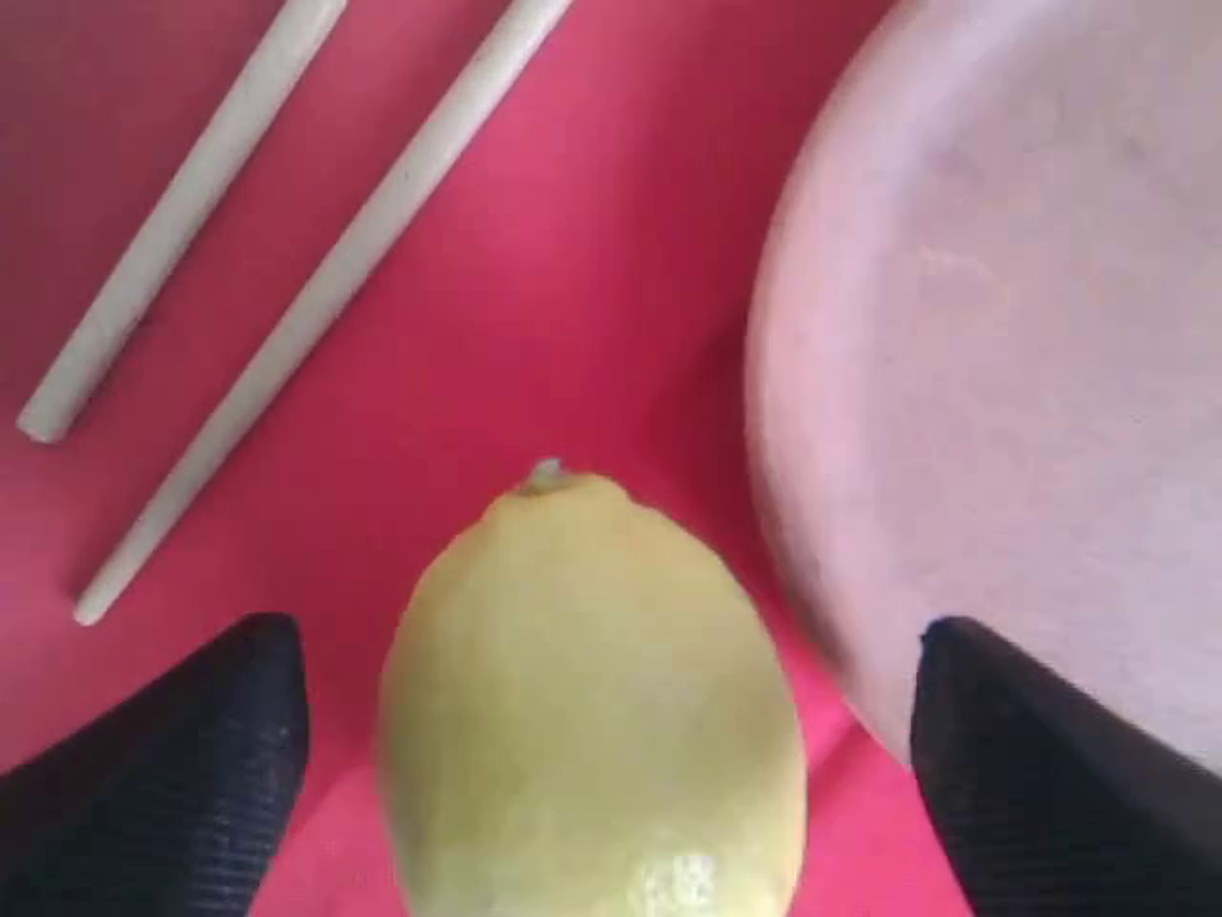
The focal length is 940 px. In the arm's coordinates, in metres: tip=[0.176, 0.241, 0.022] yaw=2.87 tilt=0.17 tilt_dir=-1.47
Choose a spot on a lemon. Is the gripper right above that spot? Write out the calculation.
Lemon: at (592, 707)
Going straight down, the gripper lands at: (619, 686)
Offset right in the image ~ -0.004 m
Offset up in the image ~ 0.005 m (measured in the arm's xy plane; from this camera angle, the point appears below the landing spot)
Image right, in the arm's axes = (cos(yaw), sin(yaw)) = (cos(2.87), sin(2.87)) = (-0.963, 0.268)
Image up, in the arm's axes = (-sin(yaw), cos(yaw)) = (-0.268, -0.963)
Move = offset right * image right + offset up * image up = -0.004 * (-0.963, 0.268) + 0.005 * (-0.268, -0.963) = (0.003, -0.006) m
New position = tip + move = (0.176, 0.241) + (0.003, -0.006) = (0.179, 0.235) m
Distance to move = sqrt(0.003**2 + (-0.006)**2) = 0.007 m
Lined up (within 0.02 m)? 0.007 < 0.02, so yes
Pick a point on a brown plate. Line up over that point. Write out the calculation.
Brown plate: at (1012, 344)
Going straight down, the gripper lands at: (619, 686)
Offset right in the image ~ 0.055 m
Offset up in the image ~ 0.042 m
Image right, in the arm's axes = (cos(yaw), sin(yaw)) = (cos(2.87), sin(2.87)) = (-0.963, 0.268)
Image up, in the arm's axes = (-sin(yaw), cos(yaw)) = (-0.268, -0.963)
Move = offset right * image right + offset up * image up = 0.055 * (-0.963, 0.268) + 0.042 * (-0.268, -0.963) = (-0.064, -0.026) m
New position = tip + move = (0.176, 0.241) + (-0.064, -0.026) = (0.112, 0.215) m
Distance to move = sqrt((-0.064)**2 + (-0.026)**2) = 0.069 m
Already lined up (within 0.02 m)? 0.069 >= 0.02, so no
